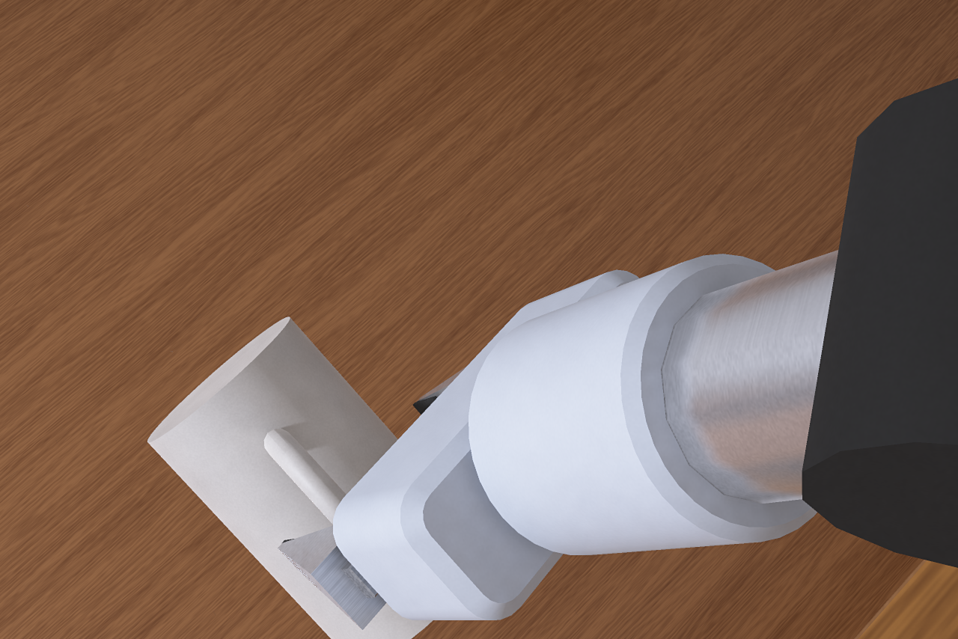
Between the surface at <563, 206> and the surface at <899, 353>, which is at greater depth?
surface at <563, 206>
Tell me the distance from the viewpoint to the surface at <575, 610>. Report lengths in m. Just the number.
1.402
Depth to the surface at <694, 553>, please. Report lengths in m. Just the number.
1.426
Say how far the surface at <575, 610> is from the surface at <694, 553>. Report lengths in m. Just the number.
0.140
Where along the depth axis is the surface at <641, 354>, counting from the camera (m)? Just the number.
0.286
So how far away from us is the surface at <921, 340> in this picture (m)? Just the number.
0.212
